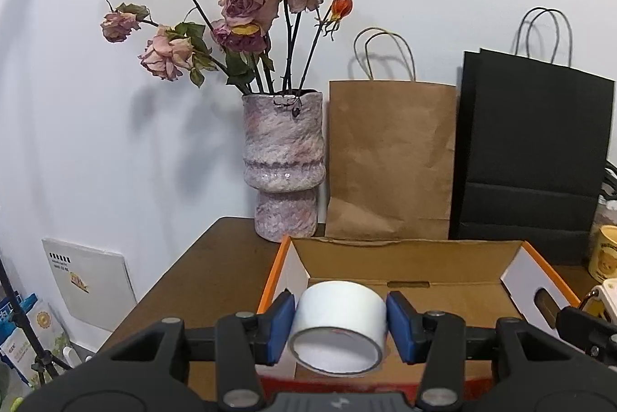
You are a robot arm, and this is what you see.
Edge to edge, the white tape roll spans 38 millimetres.
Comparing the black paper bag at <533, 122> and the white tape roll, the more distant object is the black paper bag.
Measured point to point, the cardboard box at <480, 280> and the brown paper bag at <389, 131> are 259 millimetres apart.
